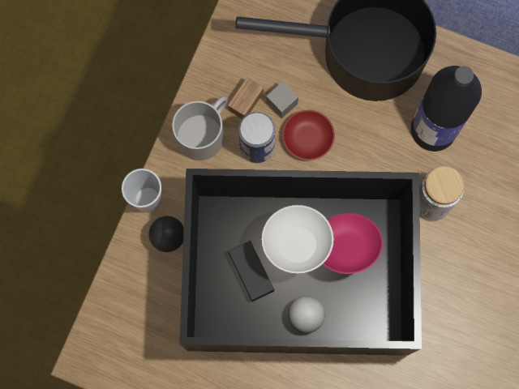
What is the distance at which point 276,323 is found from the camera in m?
1.866

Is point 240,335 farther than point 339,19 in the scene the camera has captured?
No

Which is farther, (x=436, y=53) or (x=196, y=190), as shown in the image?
(x=436, y=53)

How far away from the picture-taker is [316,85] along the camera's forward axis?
6.457 feet

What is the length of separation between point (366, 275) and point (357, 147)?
0.244 metres

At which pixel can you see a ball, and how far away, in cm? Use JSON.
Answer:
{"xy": [306, 314], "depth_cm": 180.3}

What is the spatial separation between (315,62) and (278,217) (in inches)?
13.91

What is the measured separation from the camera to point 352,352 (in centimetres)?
181.6

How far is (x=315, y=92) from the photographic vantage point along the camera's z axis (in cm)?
196.5

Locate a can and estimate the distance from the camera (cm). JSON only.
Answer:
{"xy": [256, 137], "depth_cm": 182.0}

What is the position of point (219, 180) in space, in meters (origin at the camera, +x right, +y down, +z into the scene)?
(-0.070, -0.025, 1.790)

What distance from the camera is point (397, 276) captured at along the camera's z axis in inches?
74.14

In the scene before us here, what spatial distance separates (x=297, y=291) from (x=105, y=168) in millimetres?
1168

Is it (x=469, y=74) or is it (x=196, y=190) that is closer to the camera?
(x=469, y=74)

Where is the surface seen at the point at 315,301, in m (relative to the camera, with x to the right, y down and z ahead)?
(0.100, 0.190, 1.822)

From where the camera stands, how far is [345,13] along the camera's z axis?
77.83 inches

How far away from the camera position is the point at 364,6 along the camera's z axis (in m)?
1.987

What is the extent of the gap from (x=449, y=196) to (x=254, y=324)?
0.423 meters

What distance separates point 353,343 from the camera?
1692mm
